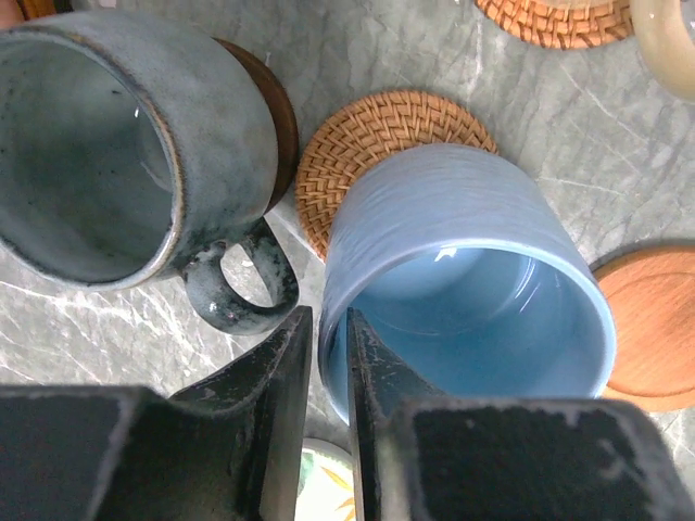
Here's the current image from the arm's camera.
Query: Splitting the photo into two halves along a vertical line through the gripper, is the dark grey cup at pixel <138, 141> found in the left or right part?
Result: Left.
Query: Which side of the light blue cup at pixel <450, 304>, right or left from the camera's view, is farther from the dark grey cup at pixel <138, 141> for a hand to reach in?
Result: Right.
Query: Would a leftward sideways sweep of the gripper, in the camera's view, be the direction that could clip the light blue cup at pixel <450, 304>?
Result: No.
